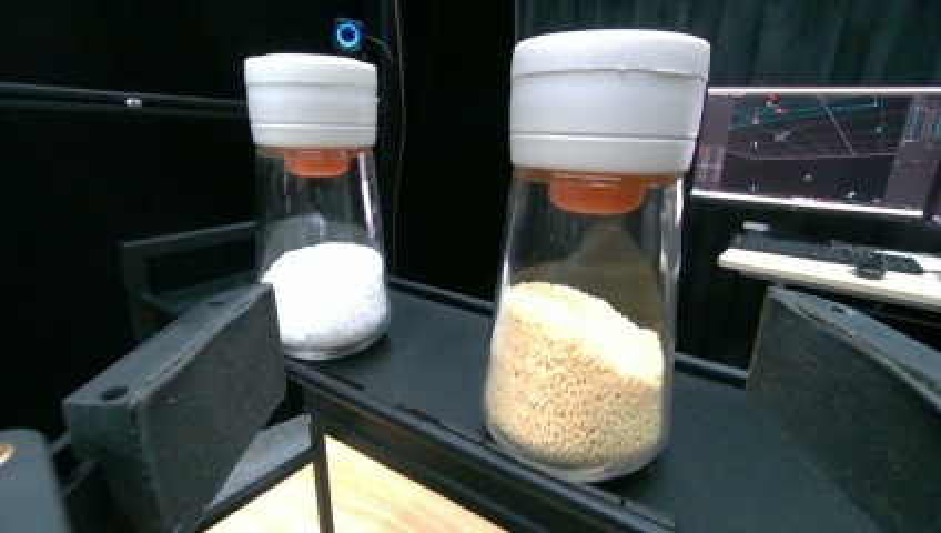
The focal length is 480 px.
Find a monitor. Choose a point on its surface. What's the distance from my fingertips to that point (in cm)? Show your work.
Where the fingertips would meet: at (507, 294), depth ~ 11.2 cm
Monitor: at (820, 143), depth ~ 142.0 cm
Ahead = object depth - fingertip depth = 142.0 - 11.2 = 130.8 cm
Right of the fingertips ~ 103.0 cm
Down from the fingertips ~ -37.1 cm
Distance = sqrt(ahead**2 + right**2 + down**2) = sqrt(130.8**2 + 103.0**2 + (-37.1)**2) = 170.6 cm
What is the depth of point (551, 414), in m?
0.144
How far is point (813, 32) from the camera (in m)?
1.454
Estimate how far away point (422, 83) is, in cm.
135.8
